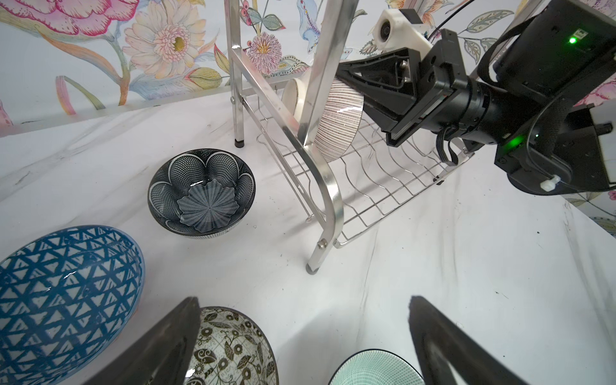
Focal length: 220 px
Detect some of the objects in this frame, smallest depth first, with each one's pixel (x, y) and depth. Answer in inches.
1. brown floral bowl: [229, 347], 8.3 in
2. black patterned bowl: [205, 193], 11.6 in

